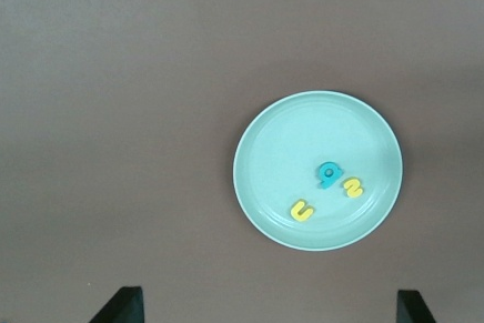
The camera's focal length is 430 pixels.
1. how far left-right is the blue plate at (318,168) relative to the hand
right 33 mm
2. How far to go forward till I'm level with the blue plate?
360 mm
